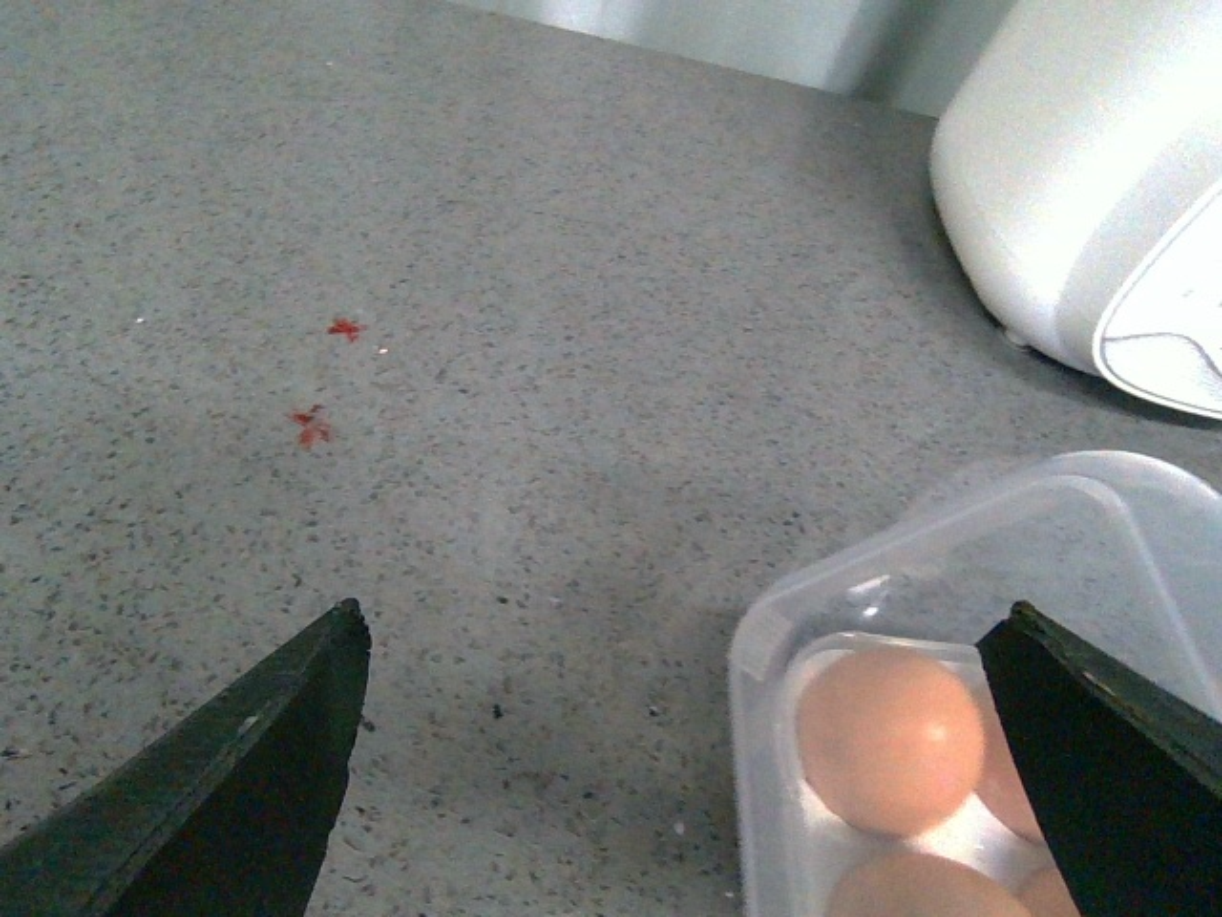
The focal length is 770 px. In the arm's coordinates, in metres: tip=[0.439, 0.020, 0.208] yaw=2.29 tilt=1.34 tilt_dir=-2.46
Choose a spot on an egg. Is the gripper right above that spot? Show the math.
Egg: pixel (888, 721)
Where the gripper would land: (563, 902)
Error right in the image ≈ 0.062 m
Error up in the image ≈ 0.022 m
Image right, in the arm's axes = (cos(yaw), sin(yaw)) = (cos(2.29), sin(2.29)) = (-0.659, 0.752)
Image up, in the arm's axes = (-sin(yaw), cos(yaw)) = (-0.752, -0.659)
Move = error right * image right + error up * image up = 0.062 * (-0.659, 0.752) + 0.022 * (-0.752, -0.659) = (-0.057, 0.032) m
Target = tip + move = (0.439, 0.020) + (-0.057, 0.032) = (0.382, 0.052) m
Distance to move = sqrt((-0.057)^2 + 0.032^2) = 0.065 m
Lined up (within 0.02 m)? 0.065 >= 0.02, so no
